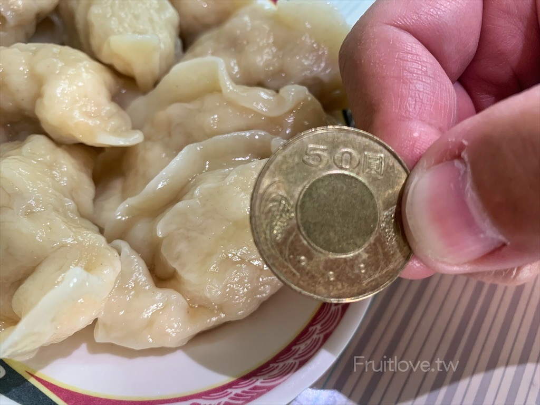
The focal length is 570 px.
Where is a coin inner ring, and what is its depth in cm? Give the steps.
Pixel: (337, 212)
Edges: (310, 183), (365, 243)
Size in the image = √((365 - 310)² + (243 - 183)²) = 81 px
True size ≈ 1.3 cm
Distance from the camera = focal length × true size / size in the image = 570 × 1.3 / 81 = 9.1 cm
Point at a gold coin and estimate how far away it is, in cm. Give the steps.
Pixel: (331, 213)
Edges: (322, 127), (340, 300)
Size in the image = √((340 - 322)² + (300 - 127)²) = 174 px
True size ≈ 2.8 cm
Distance from the camera = focal length × true size / size in the image = 570 × 2.8 / 174 = 9.2 cm
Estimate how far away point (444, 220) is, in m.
0.092
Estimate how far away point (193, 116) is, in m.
0.134
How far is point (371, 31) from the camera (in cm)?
12.2
